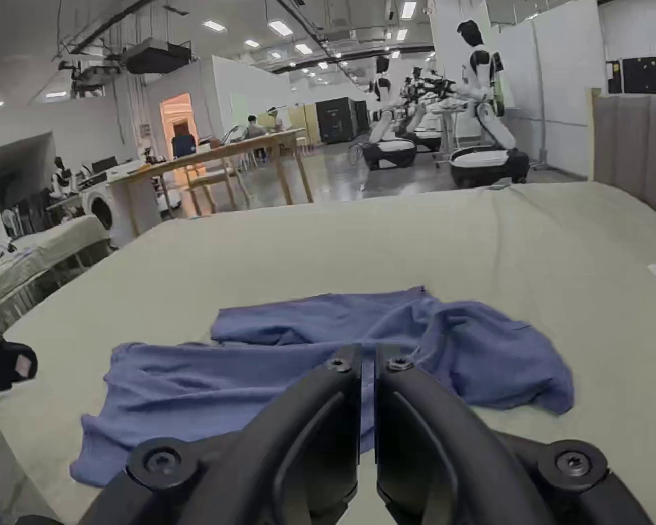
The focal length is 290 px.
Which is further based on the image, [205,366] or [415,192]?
[415,192]

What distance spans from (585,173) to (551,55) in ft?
4.144

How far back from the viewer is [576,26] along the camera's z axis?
3.989ft

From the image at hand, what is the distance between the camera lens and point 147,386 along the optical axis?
1.179 feet

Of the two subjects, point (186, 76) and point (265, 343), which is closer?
point (265, 343)

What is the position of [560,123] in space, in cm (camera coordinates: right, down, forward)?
(230.9, -133.9, 198.6)

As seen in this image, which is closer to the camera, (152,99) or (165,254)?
(165,254)

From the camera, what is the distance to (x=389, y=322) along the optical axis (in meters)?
0.376

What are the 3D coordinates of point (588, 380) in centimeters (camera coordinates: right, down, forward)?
(29.3, 15.4, 22.5)

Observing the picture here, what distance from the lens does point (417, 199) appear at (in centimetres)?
92.3

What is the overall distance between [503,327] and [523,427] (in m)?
0.122

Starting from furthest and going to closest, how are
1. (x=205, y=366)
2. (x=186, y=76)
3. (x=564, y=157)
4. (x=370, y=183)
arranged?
(x=186, y=76)
(x=370, y=183)
(x=564, y=157)
(x=205, y=366)

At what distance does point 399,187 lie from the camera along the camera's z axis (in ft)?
9.299

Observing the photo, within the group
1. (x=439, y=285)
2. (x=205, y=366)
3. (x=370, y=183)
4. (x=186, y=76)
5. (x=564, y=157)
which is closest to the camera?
(x=205, y=366)

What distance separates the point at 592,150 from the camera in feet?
2.332

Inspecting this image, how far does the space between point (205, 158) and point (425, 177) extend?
2.298m

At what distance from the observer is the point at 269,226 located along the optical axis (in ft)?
3.145

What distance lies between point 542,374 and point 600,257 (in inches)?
14.77

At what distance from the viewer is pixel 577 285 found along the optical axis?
1.189 ft

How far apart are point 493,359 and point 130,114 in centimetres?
858.9

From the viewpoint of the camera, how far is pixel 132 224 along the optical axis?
7.679 feet

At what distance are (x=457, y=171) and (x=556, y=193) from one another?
5.315 feet

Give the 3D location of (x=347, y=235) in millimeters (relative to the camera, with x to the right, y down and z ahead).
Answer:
(52, -71, 758)
